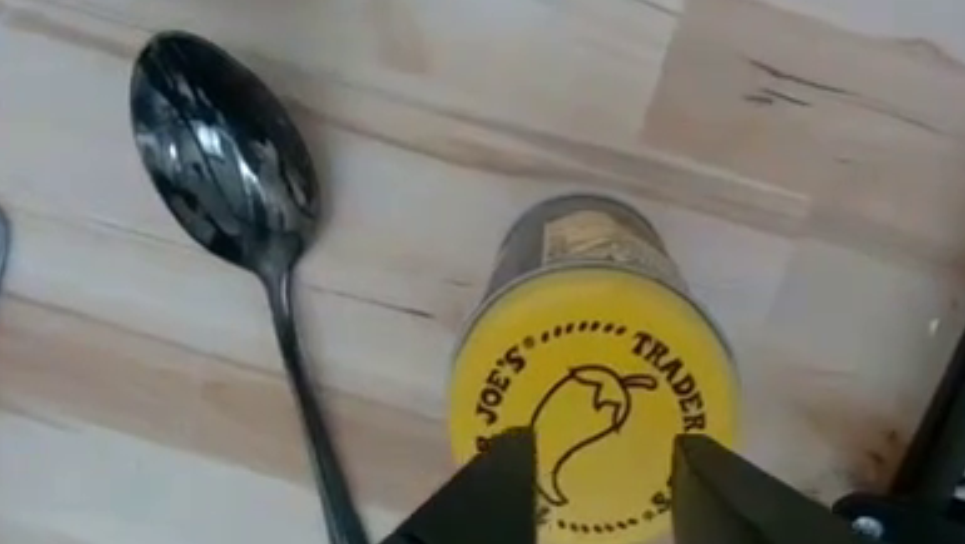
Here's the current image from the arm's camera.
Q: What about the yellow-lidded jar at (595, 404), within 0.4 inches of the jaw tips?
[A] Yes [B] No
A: B
